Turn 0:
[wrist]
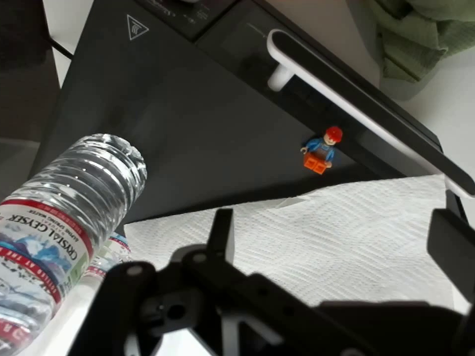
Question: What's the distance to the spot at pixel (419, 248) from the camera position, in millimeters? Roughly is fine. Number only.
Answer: 296

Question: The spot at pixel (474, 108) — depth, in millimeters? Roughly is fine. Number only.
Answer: 430

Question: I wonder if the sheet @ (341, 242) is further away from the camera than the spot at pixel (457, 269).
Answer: Yes

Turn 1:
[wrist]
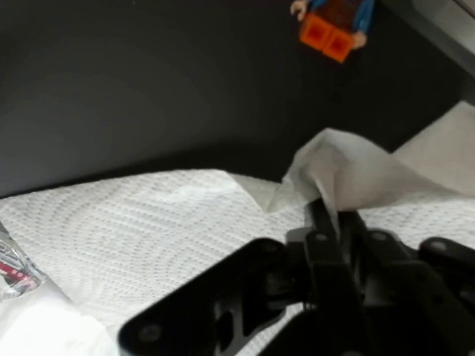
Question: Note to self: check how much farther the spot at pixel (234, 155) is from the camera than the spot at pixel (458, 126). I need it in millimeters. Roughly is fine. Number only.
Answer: 27

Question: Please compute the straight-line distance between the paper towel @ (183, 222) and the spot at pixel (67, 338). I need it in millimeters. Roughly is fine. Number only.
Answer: 505

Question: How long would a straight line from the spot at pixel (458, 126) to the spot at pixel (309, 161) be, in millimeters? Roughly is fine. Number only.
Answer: 58

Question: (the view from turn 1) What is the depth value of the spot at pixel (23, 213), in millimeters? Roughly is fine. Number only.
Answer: 196

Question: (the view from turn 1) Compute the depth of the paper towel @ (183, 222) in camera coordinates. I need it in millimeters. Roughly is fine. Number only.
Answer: 183

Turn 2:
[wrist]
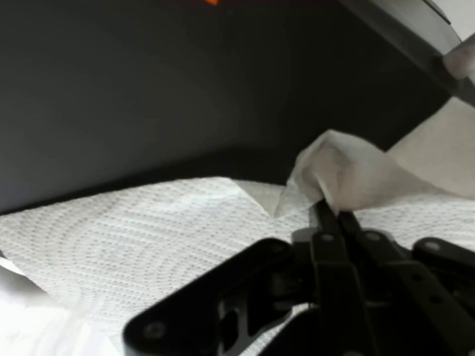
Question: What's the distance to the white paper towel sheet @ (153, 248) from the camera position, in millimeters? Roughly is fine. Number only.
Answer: 185

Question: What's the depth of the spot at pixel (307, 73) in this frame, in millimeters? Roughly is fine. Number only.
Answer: 128

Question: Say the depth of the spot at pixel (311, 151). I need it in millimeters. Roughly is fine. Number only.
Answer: 148

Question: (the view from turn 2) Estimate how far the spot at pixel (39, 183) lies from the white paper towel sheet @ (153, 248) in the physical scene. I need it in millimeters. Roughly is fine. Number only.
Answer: 60

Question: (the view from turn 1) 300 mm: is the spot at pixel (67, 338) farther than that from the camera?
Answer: Yes

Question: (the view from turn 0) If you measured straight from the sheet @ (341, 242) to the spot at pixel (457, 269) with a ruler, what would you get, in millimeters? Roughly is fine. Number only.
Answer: 183

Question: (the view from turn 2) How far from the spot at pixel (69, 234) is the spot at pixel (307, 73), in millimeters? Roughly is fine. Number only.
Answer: 139

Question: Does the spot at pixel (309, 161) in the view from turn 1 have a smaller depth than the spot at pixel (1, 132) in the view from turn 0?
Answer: Yes

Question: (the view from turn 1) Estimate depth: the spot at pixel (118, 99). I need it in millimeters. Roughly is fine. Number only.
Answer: 151

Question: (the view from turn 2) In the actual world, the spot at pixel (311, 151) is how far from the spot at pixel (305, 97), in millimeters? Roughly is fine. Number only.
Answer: 24

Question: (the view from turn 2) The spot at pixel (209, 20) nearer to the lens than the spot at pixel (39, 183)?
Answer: Yes

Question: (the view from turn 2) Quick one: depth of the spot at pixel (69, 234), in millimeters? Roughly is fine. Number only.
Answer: 186

